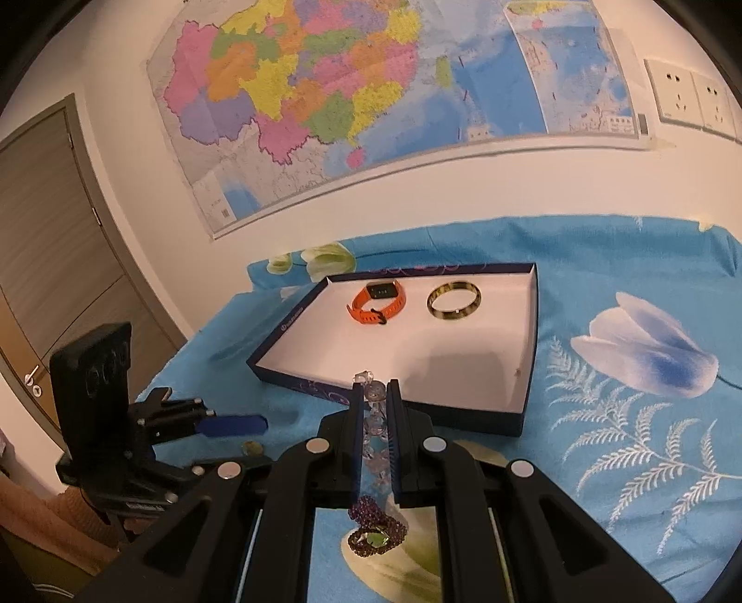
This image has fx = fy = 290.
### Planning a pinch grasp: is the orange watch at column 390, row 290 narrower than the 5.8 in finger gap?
yes

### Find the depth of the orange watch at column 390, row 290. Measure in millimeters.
356

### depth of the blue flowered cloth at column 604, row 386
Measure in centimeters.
16.2

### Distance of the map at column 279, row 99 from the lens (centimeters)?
34.8

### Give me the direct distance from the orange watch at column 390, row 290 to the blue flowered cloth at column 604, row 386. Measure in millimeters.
265

